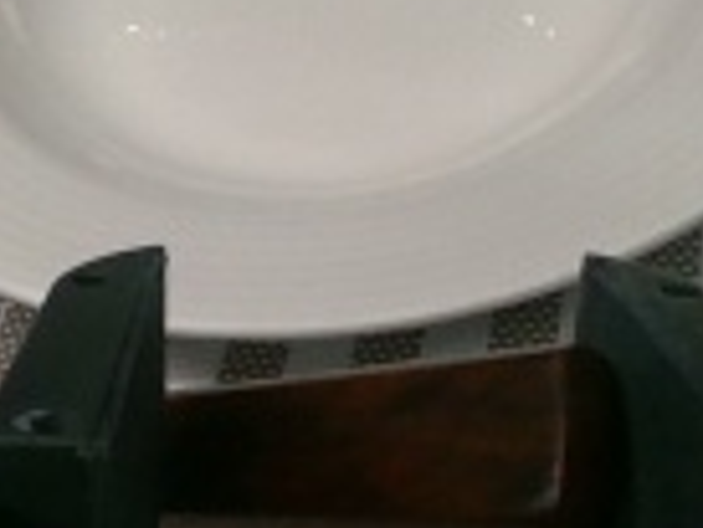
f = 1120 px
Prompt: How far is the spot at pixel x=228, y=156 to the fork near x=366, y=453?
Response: 13.3 centimetres

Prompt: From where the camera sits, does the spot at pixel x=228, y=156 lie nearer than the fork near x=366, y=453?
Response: no

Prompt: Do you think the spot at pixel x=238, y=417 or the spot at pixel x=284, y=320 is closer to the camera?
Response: the spot at pixel x=238, y=417

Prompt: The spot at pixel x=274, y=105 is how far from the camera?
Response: 22.9 centimetres

